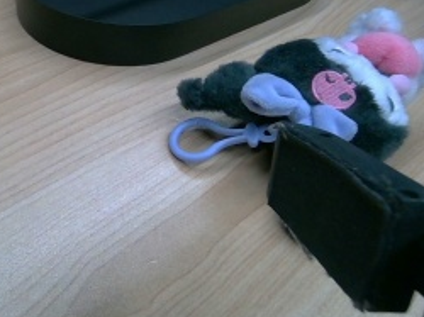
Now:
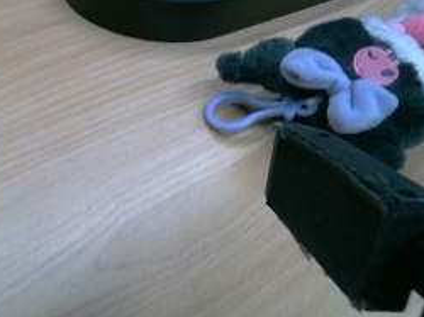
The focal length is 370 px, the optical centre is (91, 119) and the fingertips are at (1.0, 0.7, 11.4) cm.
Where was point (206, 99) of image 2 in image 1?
[169, 126]
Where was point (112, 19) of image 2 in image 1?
[70, 45]
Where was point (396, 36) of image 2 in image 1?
[350, 58]
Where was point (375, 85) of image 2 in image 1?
[334, 110]
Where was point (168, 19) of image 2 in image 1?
[126, 44]
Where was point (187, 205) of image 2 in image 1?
[156, 246]
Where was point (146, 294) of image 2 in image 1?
out of view
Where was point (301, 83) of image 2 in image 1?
[262, 112]
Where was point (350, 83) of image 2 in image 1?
[310, 109]
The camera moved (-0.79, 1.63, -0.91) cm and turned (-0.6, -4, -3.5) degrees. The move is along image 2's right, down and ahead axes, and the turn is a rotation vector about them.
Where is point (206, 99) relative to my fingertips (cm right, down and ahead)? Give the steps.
Same point in image 1: (169, 126)
Lens distortion: small
With the camera's turn undone = (169, 126) rotated by (0.6, 4, 3.5) degrees = (196, 128)
Parallax in y = 128 − 99 = 29 px
Pixels from centre = 128 − 119 = 9 px
Depth = (focal length × move down − pixels from centre × move ahead) ÷ parallax = (370 × 1.63 − 9 × (-0.91)) ÷ 29 = (603.1 − (-8.19)) ÷ 29 = 611.29 ÷ 29 = 21.1 cm
Right of the camera = (x − centre x) × depth ÷ focal length = (206 − 91) × 21.1 ÷ 370 = 6.6 cm
Down from the camera = (y − centre y) × depth ÷ focal length = (99 − 119) × 21.1 ÷ 370 = -1.1 cm
Offset = (right, down, depth) − fingertips = (6.6, -1.1, 21.1) − (1.0, 0.7, 11.4) = (5.6, -1.8, 9.7) cm
Would closing now pinch that exact spot? no
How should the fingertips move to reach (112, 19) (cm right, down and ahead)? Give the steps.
Same point in image 1: (70, 45)
Lens distortion: small
With the camera's turn undone = (70, 45) rotated by (0.6, 4, 3.5) degrees = (100, 41)
Parallax in y = 41 − 19 = 22 px
Pixels from centre = 41 − 119 = -78 px
Depth = (focal length × move down − pixels from centre × move ahead) ÷ parallax = (370 × 1.63 − (-78) × (-0.91)) ÷ 22 = (603.1 − 70.98) ÷ 22 = 532.12 ÷ 22 = 24.2 cm
Right of the camera = (x − centre x) × depth ÷ focal length = (112 − 91) × 24.2 ÷ 370 = 1.4 cm
Down from the camera = (y − centre y) × depth ÷ focal length = (19 − 119) × 24.2 ÷ 370 = -6.5 cm
Offset = (right, down, depth) − fingertips = (1.4, -6.5, 24.2) − (1.0, 0.7, 11.4) = (0.4, -7.2, 12.8) cm
Would closing now pinch that exact spot? no
